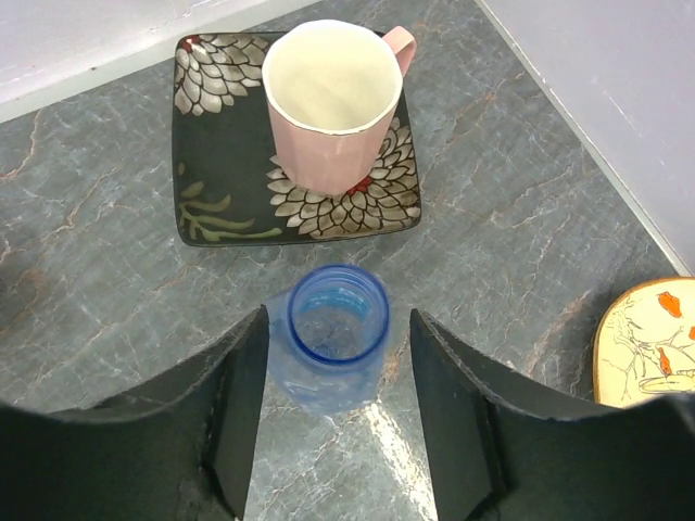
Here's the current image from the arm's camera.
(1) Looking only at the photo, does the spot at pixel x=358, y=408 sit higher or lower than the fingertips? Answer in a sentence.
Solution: In the photo, the spot at pixel x=358, y=408 appears lower than the fingertips.
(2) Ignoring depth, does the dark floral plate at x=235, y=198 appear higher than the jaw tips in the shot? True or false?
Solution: True.
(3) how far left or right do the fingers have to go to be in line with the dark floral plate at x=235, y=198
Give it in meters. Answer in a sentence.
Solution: To line the gripper up with the dark floral plate, it needs to move 0.086 metres to the left.
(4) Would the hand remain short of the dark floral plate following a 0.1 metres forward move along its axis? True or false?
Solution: true
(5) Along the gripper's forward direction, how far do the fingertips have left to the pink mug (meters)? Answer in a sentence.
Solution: The approach depth from the fingertips to the pink mug is about 0.193 metres.
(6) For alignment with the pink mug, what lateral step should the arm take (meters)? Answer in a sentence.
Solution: The horizontal offset in the image from the tool tip to the pink mug is 0.004 metres to the left.
